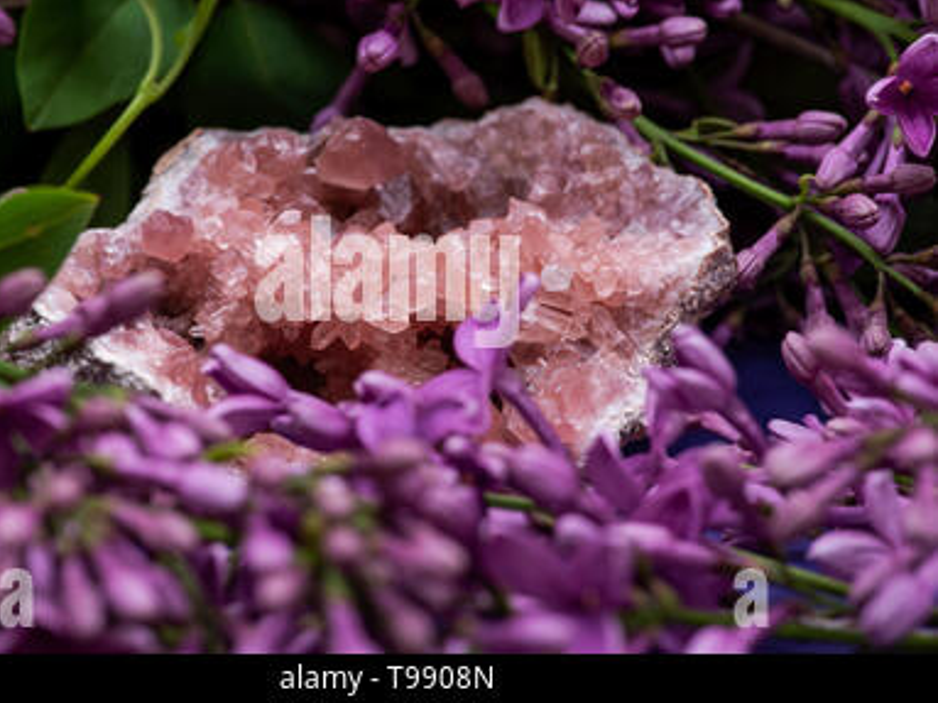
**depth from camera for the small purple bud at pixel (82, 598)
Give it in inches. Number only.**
5.3

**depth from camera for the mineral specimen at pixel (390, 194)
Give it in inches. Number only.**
8.5

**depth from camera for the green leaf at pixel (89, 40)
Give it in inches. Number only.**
9.0

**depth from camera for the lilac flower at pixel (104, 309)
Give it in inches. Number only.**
6.1

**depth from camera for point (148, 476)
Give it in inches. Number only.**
5.6

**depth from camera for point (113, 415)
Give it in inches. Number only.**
5.7

